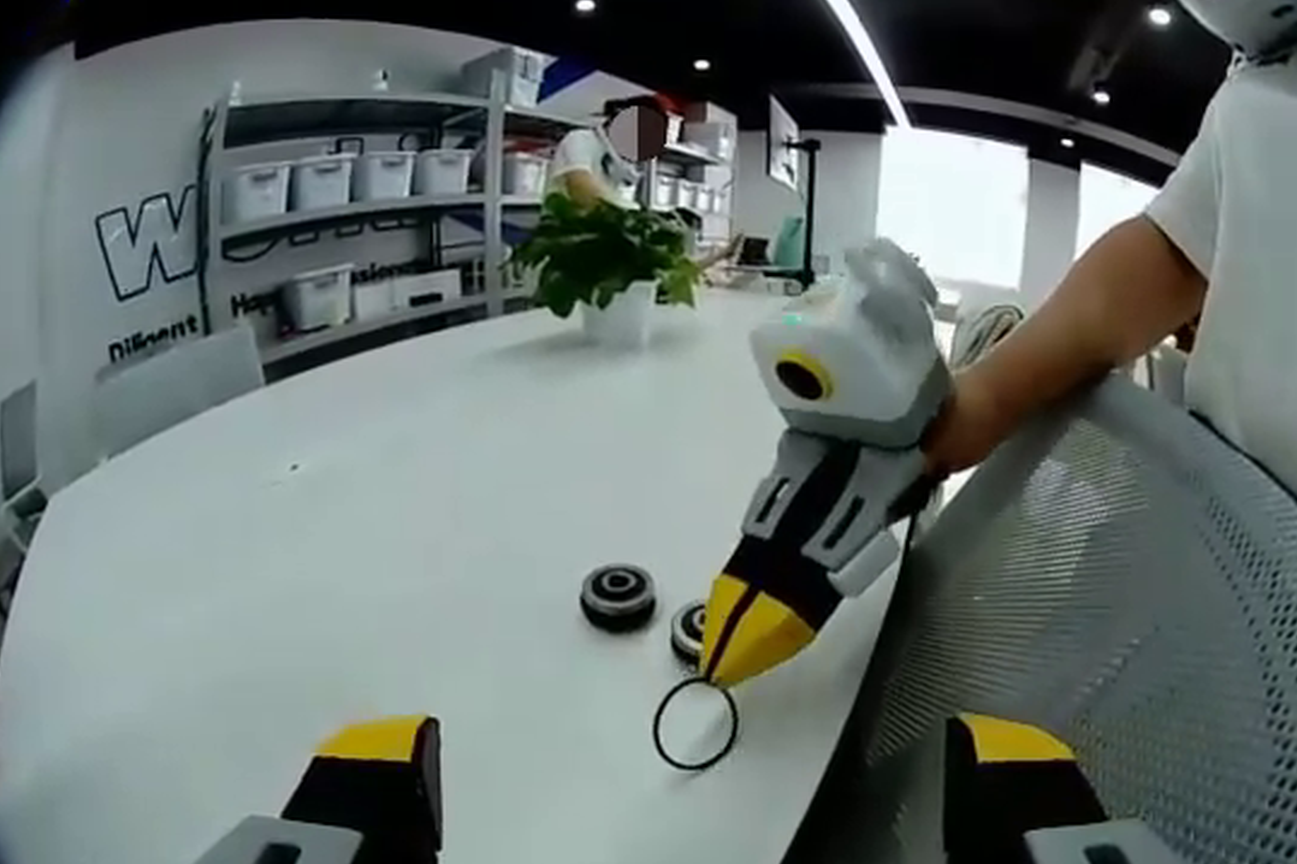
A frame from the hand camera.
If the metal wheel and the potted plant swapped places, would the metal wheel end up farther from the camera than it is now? Yes
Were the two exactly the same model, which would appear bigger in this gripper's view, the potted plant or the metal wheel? The metal wheel
